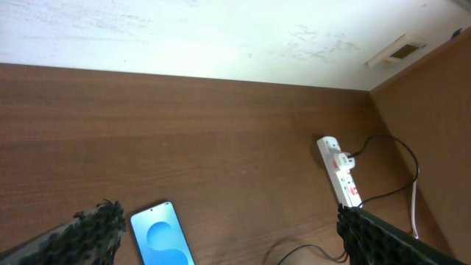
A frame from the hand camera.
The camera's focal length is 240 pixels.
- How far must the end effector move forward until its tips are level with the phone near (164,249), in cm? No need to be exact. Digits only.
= 20
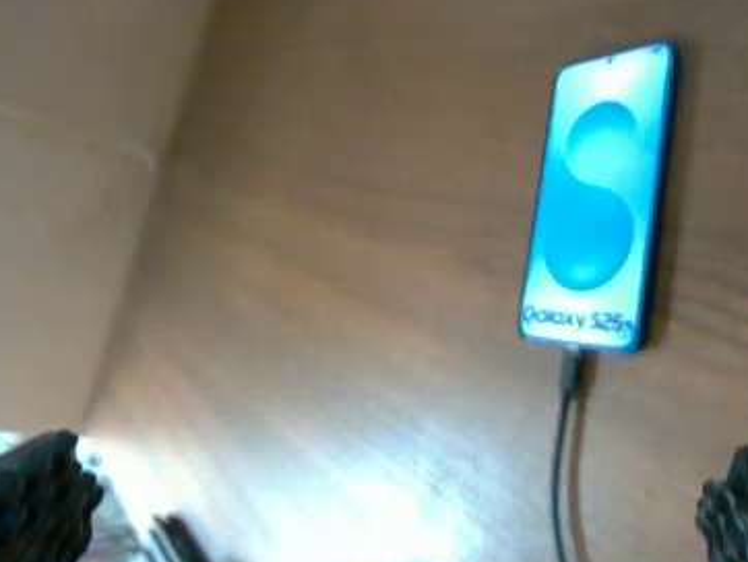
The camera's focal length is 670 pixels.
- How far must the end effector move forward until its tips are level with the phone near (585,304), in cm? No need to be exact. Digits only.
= 22
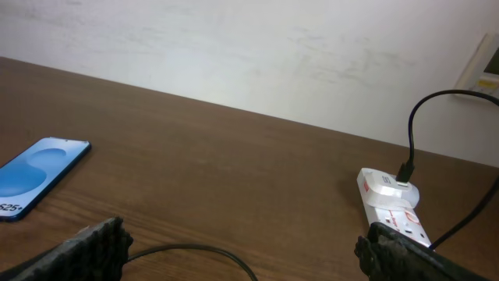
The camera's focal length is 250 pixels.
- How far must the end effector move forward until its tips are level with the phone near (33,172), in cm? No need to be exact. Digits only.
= 21
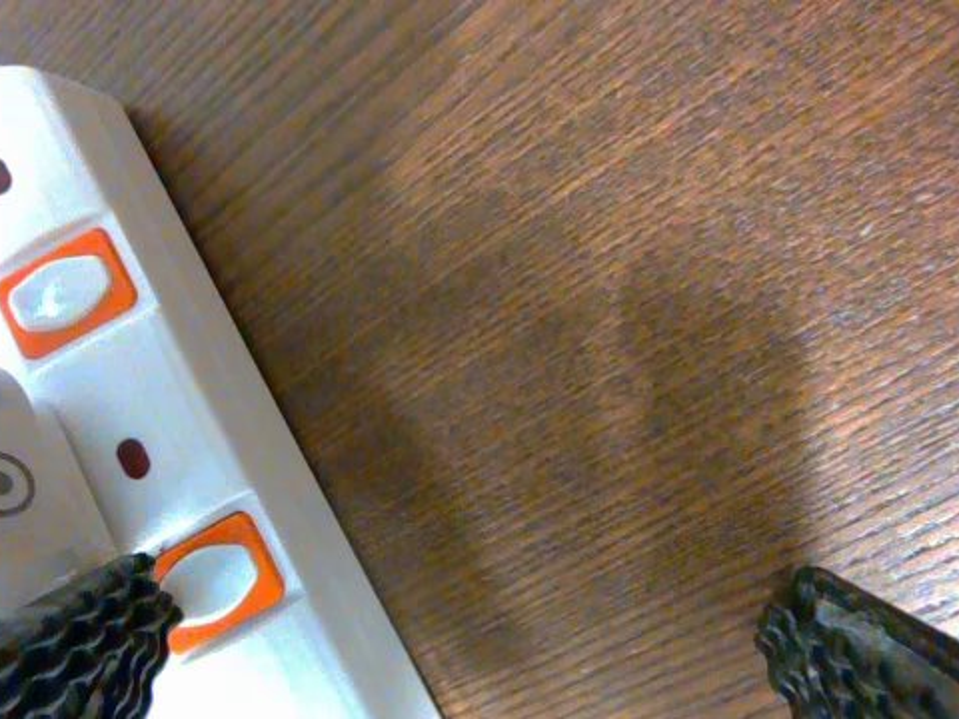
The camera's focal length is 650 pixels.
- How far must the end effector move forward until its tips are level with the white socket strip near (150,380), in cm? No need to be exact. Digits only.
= 2
